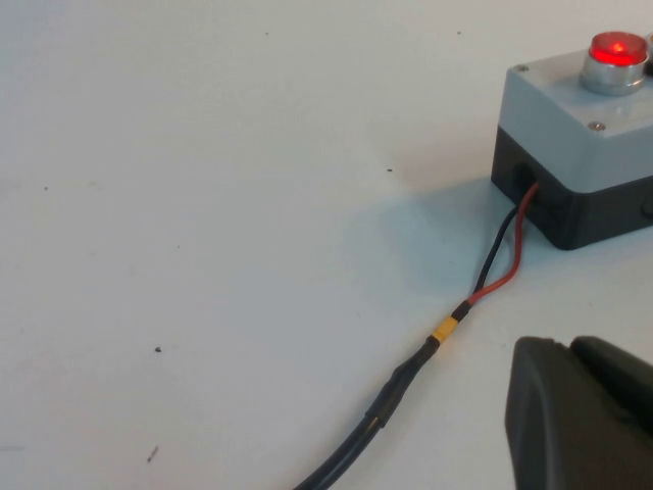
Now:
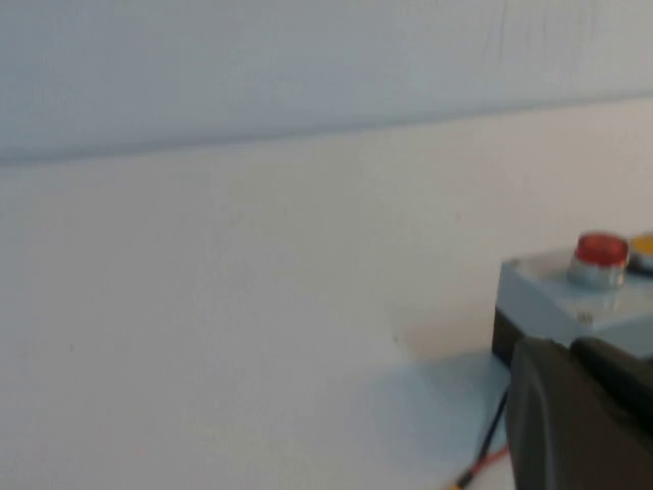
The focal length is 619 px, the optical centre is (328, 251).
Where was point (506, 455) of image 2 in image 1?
[506, 280]
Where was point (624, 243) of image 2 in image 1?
[644, 41]
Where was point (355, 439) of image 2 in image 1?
[348, 273]
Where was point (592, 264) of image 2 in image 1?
[607, 67]
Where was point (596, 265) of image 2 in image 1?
[611, 68]
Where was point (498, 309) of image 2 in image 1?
[500, 130]
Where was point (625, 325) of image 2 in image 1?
[642, 131]
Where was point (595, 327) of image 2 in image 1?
[606, 135]
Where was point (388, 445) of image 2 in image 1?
[382, 277]
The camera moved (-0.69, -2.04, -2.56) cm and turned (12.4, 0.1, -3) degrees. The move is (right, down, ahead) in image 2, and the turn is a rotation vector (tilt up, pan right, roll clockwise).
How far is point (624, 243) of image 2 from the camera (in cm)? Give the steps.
Same point in image 1: (644, 41)
Lens distortion: small
Corrected for the turn = (644, 41) rotated by (-12.4, -0.1, 3) degrees = (635, 198)
Shift in y = 198 - 243 = -45 px
Pixels from centre = 198 - 251 = -53 px
Depth = (focal length · move down - pixels from centre · move ahead) / shift = (619 · (-2.04) - (-53) · (-2.56)) / (-45) = (-1262.76 - 135.68) / (-45) = -1398.44 / (-45) = 31.1 cm
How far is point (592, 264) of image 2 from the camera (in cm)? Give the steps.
Same point in image 1: (607, 67)
Lens distortion: small
Corrected for the turn = (607, 67) rotated by (-12.4, -0.1, 3) degrees = (601, 220)
Shift in y = 220 - 264 = -44 px
Pixels from centre = 220 - 251 = -31 px
Depth = (focal length · move down - pixels from centre · move ahead) / shift = (619 · (-2.04) - (-31) · (-2.56)) / (-44) = (-1262.76 - 79.36) / (-44) = -1342.12 / (-44) = 30.5 cm
